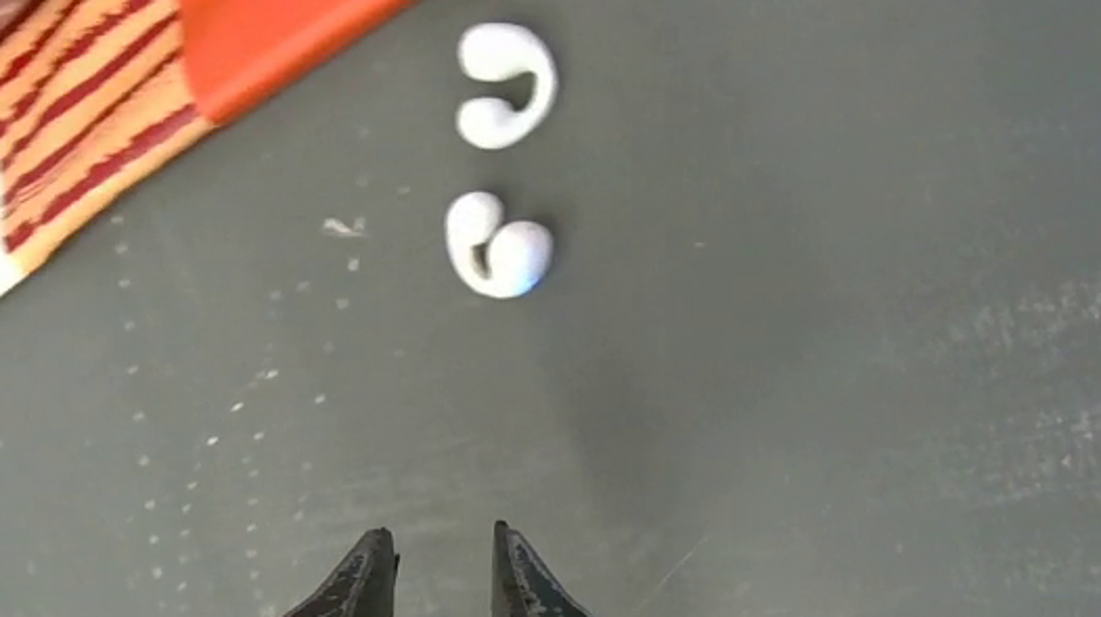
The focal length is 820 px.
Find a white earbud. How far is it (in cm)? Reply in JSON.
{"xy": [499, 51], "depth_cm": 18.9}
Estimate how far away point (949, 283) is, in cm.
17.1
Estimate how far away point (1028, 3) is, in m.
0.157
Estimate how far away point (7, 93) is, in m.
0.264
